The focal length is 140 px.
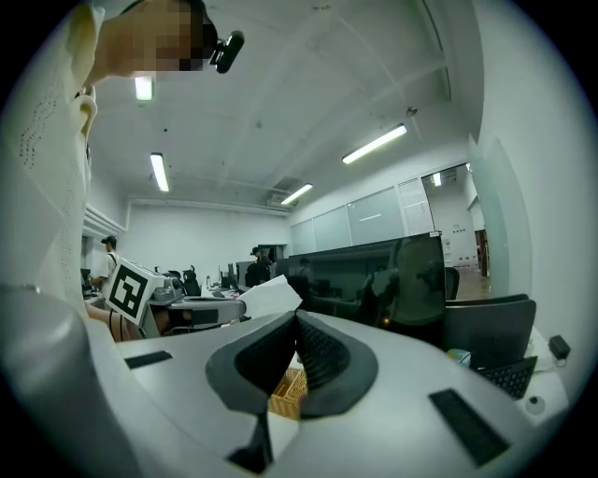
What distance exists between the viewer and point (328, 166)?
3.408 meters

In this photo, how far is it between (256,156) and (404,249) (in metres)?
3.348

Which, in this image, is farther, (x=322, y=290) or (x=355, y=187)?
(x=355, y=187)

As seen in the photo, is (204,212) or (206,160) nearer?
(206,160)

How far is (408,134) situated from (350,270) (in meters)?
3.209

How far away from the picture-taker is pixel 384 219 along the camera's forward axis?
249.5 cm

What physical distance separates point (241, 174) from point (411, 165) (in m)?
3.759

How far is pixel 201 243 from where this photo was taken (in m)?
3.393

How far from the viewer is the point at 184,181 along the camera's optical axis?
291.5 cm

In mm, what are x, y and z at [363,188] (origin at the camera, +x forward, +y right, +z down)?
(2766, 1428, -1169)

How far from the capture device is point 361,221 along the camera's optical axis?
2.901m

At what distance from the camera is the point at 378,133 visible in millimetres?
2276

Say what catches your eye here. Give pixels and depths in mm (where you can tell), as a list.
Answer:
- tissue [271, 298]: 198 mm
- box [285, 392]

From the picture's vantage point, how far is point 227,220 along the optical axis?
3.899 m

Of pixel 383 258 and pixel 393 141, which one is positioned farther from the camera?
pixel 393 141

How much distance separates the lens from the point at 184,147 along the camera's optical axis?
6.562ft

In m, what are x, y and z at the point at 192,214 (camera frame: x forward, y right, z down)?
(3.335, -2.953, -0.775)

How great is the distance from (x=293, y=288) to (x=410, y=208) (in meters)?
2.628
